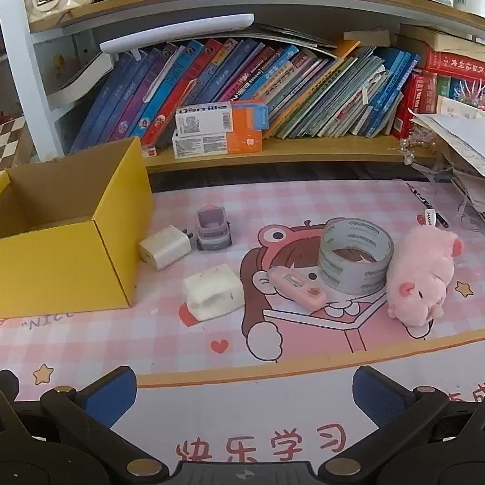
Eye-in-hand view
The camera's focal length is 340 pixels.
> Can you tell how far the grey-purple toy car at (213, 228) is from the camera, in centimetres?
41.0
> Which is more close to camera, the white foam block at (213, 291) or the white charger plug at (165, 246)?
white foam block
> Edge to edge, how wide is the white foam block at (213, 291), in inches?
2.3
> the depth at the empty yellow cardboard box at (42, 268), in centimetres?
30.8
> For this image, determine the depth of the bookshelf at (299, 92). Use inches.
19.7
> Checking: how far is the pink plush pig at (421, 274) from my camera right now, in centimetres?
29.6
